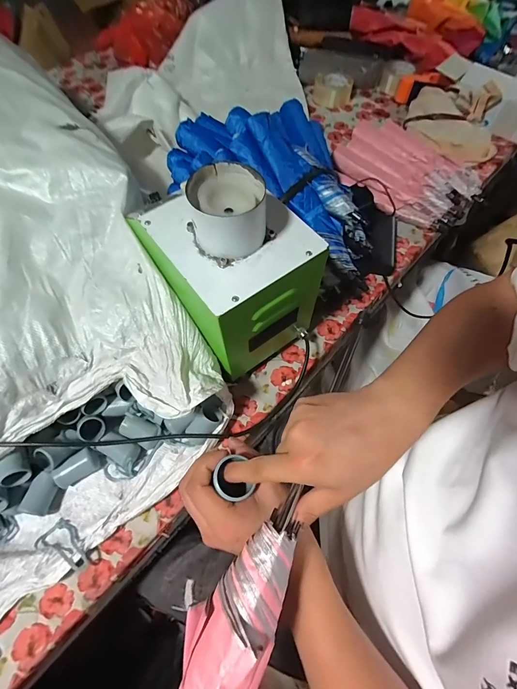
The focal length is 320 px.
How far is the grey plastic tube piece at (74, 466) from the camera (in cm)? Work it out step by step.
Edges: (54, 481), (99, 454)
Actual span ≈ 8.0 cm
Span in pixels = √((99 - 54)² + (481 - 454)²) = 52 px
Distance = focal length × actual span / span in pixels = 320 × 8.0 / 52 = 49.2 cm
